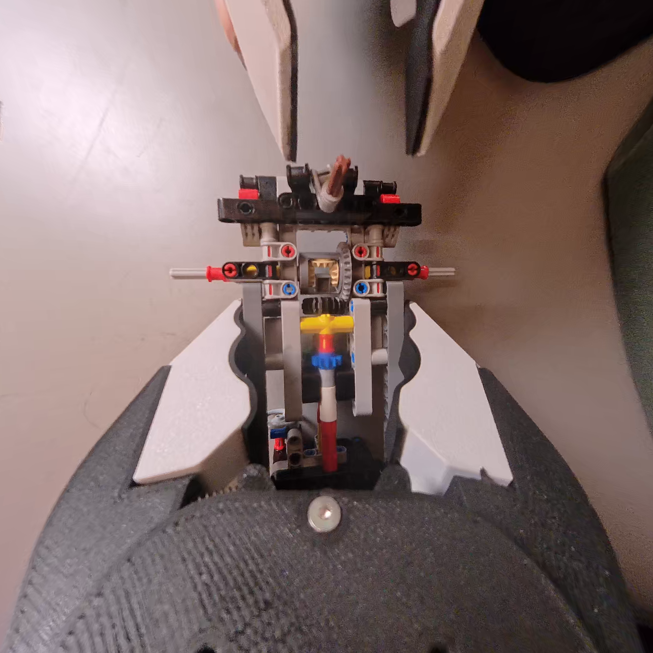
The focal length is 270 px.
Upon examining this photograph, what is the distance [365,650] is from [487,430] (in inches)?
2.04

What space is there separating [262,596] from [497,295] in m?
0.188

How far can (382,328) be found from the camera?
0.130m

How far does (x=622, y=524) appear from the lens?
184 mm

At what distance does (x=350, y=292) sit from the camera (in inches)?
4.98

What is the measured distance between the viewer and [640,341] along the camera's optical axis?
6.58 inches

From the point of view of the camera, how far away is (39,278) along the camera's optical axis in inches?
6.58

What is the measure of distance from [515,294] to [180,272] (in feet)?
0.631

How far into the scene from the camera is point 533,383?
0.178 m

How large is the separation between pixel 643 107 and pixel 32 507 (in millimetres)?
457

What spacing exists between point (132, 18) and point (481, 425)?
27.0 cm

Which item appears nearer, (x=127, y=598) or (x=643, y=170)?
(x=127, y=598)

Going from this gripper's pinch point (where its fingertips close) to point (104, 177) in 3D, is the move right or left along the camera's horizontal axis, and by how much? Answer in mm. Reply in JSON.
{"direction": "left", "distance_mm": 133}

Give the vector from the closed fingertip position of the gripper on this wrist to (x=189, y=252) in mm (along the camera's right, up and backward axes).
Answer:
(-84, 31, -16)

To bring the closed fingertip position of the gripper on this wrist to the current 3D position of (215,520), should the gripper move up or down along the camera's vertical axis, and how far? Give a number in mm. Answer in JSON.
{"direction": "down", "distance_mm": 49}

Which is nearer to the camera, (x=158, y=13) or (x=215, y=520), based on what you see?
(x=215, y=520)

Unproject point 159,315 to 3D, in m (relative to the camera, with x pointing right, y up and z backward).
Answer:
(-0.104, 0.007, -0.171)

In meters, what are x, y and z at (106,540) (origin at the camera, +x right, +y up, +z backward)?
(-0.040, -0.039, -0.050)

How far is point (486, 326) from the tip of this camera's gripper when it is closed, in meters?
0.106

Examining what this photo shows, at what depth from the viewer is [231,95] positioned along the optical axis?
6.43 inches

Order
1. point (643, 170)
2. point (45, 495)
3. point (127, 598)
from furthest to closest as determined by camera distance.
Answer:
point (45, 495) > point (643, 170) > point (127, 598)

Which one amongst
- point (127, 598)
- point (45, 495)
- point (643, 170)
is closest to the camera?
point (127, 598)

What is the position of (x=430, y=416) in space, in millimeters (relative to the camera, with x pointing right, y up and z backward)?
(28, -24, -73)

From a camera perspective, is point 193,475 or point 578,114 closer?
point 193,475

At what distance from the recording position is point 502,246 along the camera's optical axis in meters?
0.172

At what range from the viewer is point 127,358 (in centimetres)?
17.2

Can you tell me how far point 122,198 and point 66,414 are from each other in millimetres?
139
